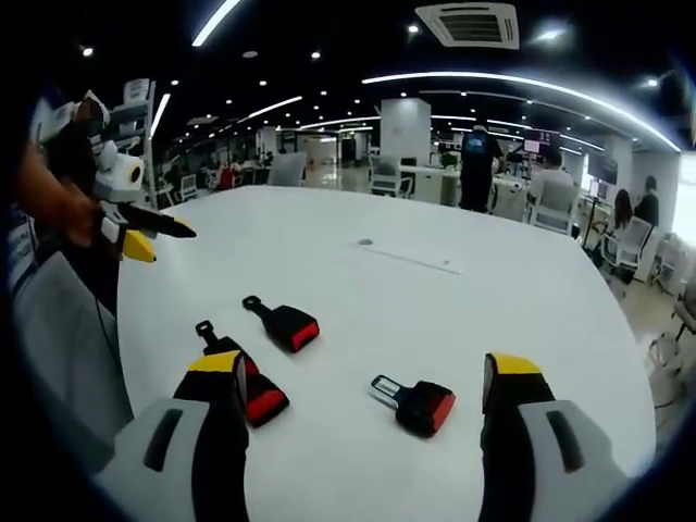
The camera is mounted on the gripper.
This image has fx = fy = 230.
Operator: Which one is closer up, pixel <163, 178> or pixel <418, 213>? Return JSON.
Robot: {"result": "pixel <418, 213>"}
Operator: From where this photo was taken, how far away is pixel <471, 216>, in meters? Return JSON.
Robot: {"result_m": 0.926}
Operator: depth from camera for pixel <505, 303>
Report lengths in meters. Return JSON.
Robot: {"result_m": 0.354}
Operator: From where this photo was taken, how far away is pixel <201, 137>, in meters? Return JSON.
Robot: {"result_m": 4.955}
